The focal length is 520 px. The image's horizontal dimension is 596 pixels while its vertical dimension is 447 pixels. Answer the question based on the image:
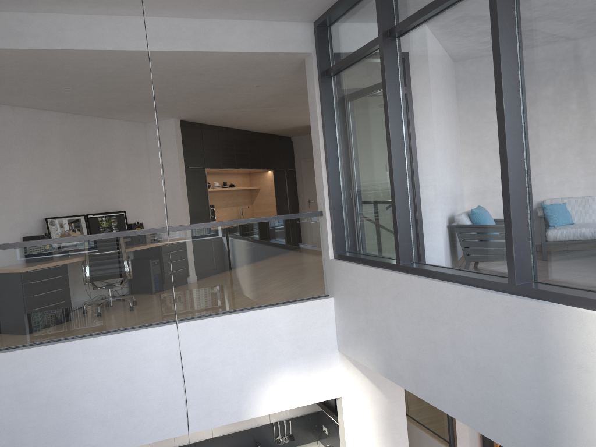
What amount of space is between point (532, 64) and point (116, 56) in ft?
11.7

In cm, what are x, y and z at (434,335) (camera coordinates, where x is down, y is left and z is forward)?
(80, -98, 370)

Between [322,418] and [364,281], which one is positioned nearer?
[364,281]

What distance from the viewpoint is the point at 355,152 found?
490 cm

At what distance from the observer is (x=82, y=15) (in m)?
4.45

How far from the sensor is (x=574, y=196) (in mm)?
2684

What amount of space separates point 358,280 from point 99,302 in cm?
235

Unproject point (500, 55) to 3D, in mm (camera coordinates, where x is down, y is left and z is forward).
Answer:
(-941, -1137, 2893)

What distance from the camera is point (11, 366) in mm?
4312

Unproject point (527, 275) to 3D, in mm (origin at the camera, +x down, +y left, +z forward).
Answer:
(302, -1331, 2992)

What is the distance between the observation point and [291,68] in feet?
18.9

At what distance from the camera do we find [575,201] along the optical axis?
2.68m

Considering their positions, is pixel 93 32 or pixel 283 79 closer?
pixel 93 32

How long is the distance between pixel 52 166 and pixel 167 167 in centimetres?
196

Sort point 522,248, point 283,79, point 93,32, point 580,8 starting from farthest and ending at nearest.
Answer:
point 283,79
point 93,32
point 522,248
point 580,8

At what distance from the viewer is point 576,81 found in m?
2.60

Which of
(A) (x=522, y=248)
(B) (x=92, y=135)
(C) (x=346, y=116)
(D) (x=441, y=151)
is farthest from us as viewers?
(B) (x=92, y=135)

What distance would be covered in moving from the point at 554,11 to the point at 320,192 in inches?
118

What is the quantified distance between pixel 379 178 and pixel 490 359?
1899 millimetres

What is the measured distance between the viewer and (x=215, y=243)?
4994mm

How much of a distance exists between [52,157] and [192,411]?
4042 mm

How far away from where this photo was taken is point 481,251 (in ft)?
11.1

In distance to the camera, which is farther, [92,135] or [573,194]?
[92,135]
